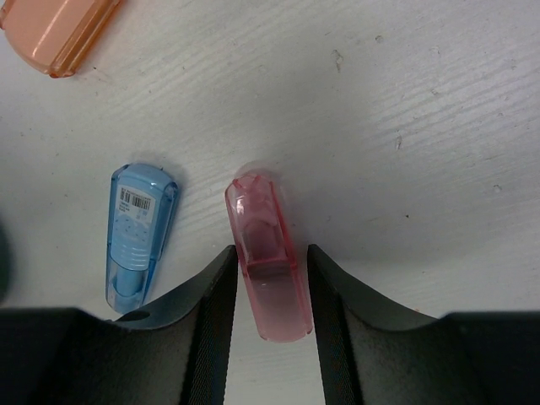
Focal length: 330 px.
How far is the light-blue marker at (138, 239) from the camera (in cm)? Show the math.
Actual size ≈ 2.6 cm
Opposite edges: (107, 237), (165, 241)
Size in pixels = √((165 − 107)² + (241 − 237)²) = 58 px
Distance from the camera = focal length × actual size / size in pixels = 330 × 2.6 / 58 = 14.8 cm
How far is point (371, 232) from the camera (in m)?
0.14
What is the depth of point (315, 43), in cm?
11.3
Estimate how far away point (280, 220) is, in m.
0.14
